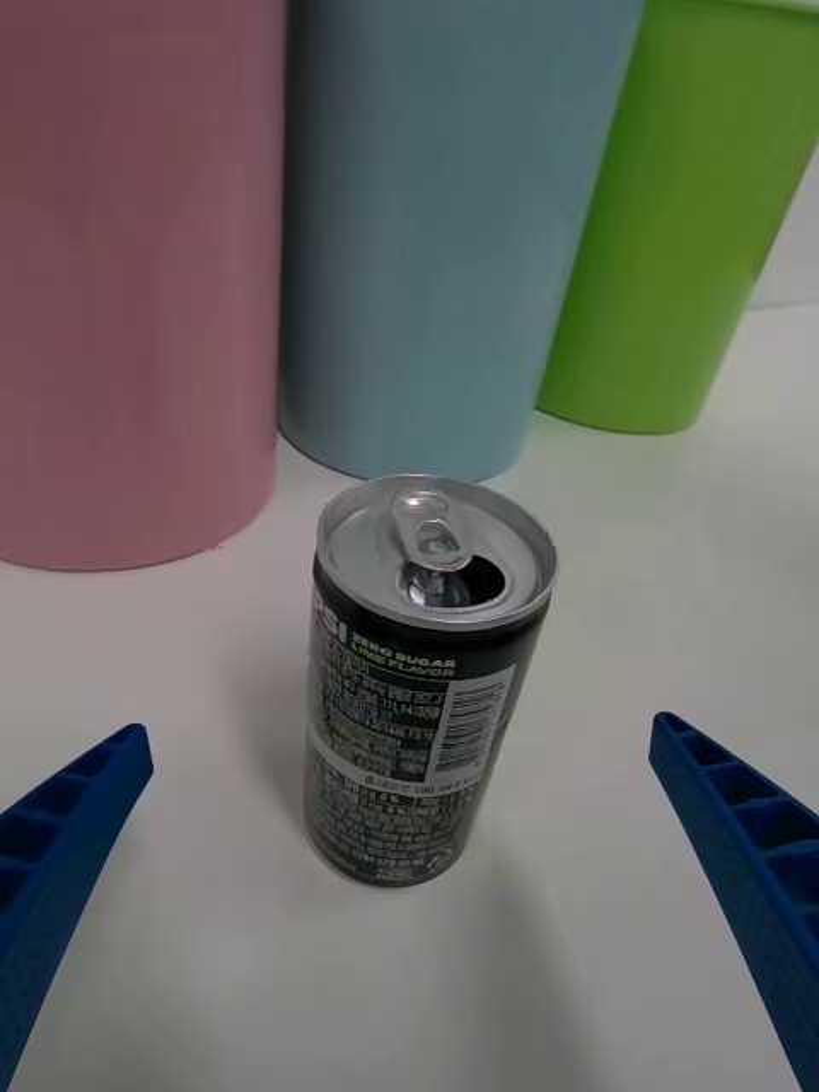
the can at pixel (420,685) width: 1.9 inches
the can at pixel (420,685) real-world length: 4.4 inches
